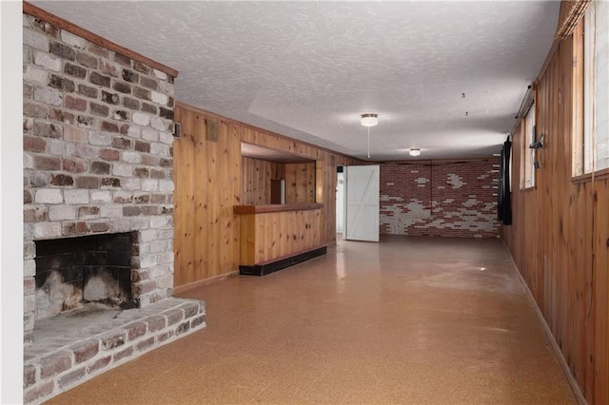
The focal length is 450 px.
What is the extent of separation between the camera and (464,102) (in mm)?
5168

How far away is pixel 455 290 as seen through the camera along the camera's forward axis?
17.5 ft

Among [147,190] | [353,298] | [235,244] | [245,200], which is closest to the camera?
[147,190]

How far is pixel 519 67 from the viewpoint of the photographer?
3812 millimetres

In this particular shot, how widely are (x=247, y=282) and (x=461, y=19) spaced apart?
13.8 ft

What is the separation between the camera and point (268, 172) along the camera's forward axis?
36.7ft

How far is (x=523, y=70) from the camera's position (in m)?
3.92

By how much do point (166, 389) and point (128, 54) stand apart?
242 cm

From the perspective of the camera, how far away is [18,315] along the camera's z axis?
1.17 meters

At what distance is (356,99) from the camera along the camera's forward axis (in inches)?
199

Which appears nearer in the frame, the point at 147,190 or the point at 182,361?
the point at 182,361

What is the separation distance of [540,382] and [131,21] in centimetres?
339

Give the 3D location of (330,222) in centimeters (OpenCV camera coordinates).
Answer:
(62, 49, 1072)

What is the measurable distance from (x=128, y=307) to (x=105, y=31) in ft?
6.75

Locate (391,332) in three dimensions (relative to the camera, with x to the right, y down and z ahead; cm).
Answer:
(72, 107, 372)

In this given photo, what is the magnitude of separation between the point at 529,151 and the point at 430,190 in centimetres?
712

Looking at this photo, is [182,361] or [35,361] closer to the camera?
[35,361]

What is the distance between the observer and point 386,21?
284cm

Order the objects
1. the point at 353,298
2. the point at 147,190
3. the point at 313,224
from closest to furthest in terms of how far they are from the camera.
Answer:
the point at 147,190, the point at 353,298, the point at 313,224

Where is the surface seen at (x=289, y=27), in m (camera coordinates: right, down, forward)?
(-0.10, -1.15, 2.95)

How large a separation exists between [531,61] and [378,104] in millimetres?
1917

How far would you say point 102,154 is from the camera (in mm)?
3215

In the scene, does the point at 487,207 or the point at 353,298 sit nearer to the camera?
the point at 353,298
